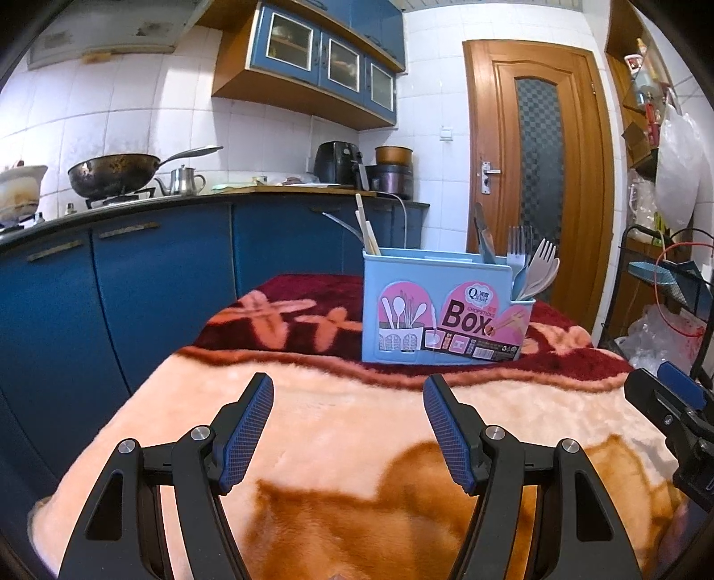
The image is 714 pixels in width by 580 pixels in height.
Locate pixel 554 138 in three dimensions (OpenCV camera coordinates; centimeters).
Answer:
(106.9, -87.6, 95.3)

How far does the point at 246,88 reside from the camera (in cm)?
85.1

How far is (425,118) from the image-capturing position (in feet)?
4.519

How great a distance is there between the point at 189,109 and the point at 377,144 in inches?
48.11

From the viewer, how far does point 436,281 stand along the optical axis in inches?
9.47

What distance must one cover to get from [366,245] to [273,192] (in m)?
0.587

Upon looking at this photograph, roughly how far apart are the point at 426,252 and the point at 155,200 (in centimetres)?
57.1

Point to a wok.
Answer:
[114, 172]

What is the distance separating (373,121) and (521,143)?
89.4 centimetres

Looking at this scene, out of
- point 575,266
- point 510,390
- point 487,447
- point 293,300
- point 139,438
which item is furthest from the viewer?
point 575,266

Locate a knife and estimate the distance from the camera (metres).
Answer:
(484, 239), 0.231 metres

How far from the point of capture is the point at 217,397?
204mm

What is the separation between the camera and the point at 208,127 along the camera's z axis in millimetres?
907

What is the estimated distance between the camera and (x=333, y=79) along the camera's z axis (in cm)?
98.8

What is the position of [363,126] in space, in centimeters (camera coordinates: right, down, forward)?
(8.3, -118.6, 154.9)

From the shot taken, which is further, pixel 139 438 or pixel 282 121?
pixel 282 121

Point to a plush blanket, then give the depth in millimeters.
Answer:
(357, 428), 183 millimeters

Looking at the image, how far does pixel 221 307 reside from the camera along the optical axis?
2.295 feet

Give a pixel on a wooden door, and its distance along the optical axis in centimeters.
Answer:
(536, 179), 109.0 centimeters

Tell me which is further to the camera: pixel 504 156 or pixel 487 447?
pixel 504 156

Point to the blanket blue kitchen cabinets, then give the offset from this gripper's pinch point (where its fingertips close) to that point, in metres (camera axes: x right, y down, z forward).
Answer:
[156,272], offset (-0.455, -0.111, 0.398)

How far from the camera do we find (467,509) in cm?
11.5

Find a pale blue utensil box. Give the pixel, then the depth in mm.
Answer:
(440, 312), 250 mm
